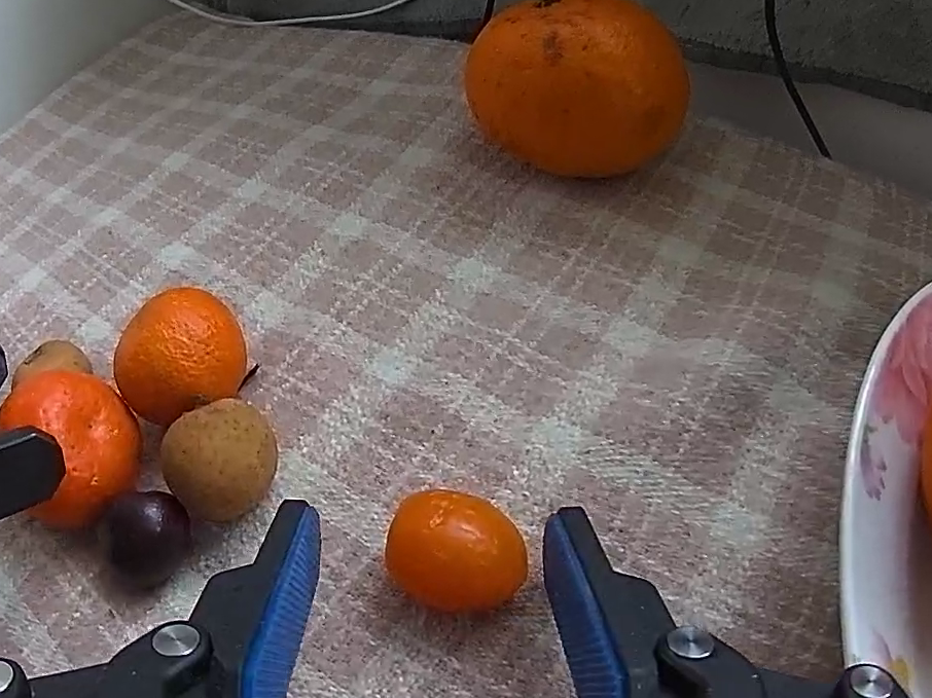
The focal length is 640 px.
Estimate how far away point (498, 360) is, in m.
0.165
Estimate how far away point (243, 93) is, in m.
0.275
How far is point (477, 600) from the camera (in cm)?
11.8
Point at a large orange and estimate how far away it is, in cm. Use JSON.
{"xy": [577, 79], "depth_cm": 16.5}
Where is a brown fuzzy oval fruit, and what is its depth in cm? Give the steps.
Position in the image: (217, 455)
Opposite edges: (195, 409), (247, 512)
Size in pixels = √((247 − 195)² + (512 − 409)²) = 115 px
Physical size ≈ 2.6 cm
Distance from the camera = focal length × physical size ÷ size in pixels = 640 × 2.6 ÷ 115 = 14.5 cm
